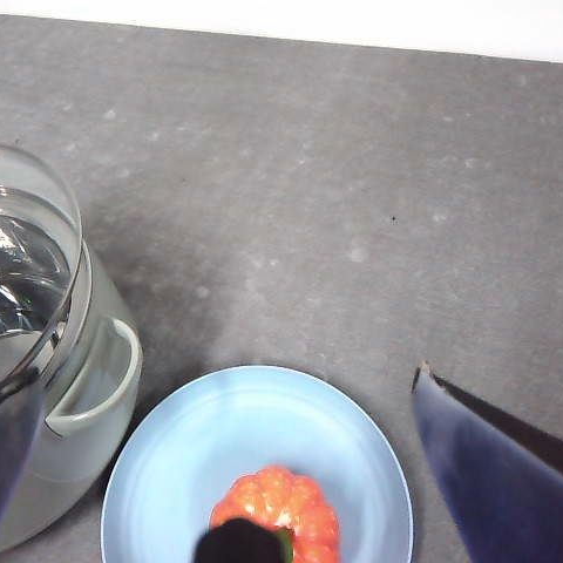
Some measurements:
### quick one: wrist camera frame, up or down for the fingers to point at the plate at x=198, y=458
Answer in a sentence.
Seen from the hand camera, aiming at the plate at x=198, y=458 calls for a shift down.

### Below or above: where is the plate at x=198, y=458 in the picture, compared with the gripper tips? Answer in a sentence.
The plate at x=198, y=458 appears below the gripper tips in the picture.

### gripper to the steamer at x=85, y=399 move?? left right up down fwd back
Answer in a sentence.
To bring the fingertips to the steamer at x=85, y=399, the gripper must move 8.5 cm to the left, 10.5 cm down and 14.9 cm forward.

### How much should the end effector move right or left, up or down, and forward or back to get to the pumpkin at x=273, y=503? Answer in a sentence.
For the tool tip to get to the pumpkin at x=273, y=503, move it 2.6 cm to the right, 16.2 cm down and 12.6 cm forward.

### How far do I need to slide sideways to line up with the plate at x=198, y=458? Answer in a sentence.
The left-right offset of the plate at x=198, y=458 with respect to the end effector is 2.2 cm to the left.

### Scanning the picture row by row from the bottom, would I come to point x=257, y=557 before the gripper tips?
Yes.

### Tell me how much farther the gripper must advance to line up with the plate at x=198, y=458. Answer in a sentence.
The remaining forward travel before the fingers are even with the plate at x=198, y=458 is 19.9 cm.

